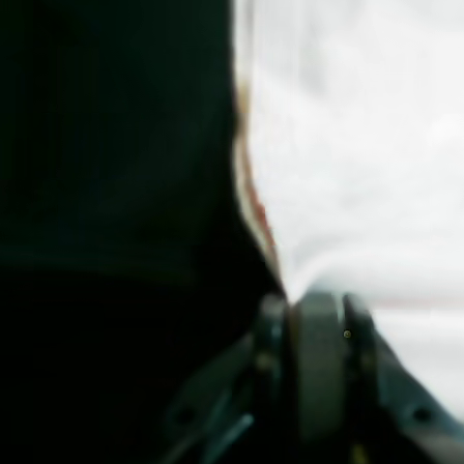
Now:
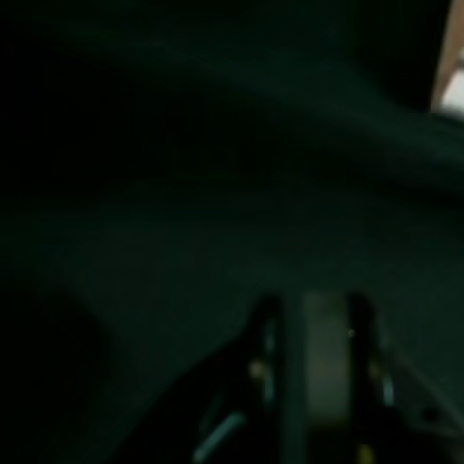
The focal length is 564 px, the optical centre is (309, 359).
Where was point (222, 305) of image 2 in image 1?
[91, 424]
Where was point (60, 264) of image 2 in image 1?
out of view
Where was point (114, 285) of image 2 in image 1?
[1, 422]
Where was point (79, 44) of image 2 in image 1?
out of view
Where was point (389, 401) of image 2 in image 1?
on the gripper
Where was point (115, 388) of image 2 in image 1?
out of view
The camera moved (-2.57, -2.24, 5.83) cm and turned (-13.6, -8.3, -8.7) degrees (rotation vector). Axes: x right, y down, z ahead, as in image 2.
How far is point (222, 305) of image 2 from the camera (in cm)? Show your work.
Match in image 1: (91, 424)
Lens distortion: small
With the camera's turn undone = (91, 424) rotated by (13.6, 8.3, 8.7) degrees = (182, 263)
Disparity in y = 263 - 305 = -42 px
Pixels from centre = 263 - 359 = -96 px
Depth = (focal length · move down - pixels from centre · move ahead) / disparity = (564 · (-2.24) - (-96) · 5.83) / (-42) = (-1263.36 - (-559.68)) / (-42) = -703.68 / (-42) = 16.8 cm
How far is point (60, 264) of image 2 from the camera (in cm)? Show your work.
Match in image 1: out of view, so can't triangulate
Depth by eye ≈ 17.5 cm
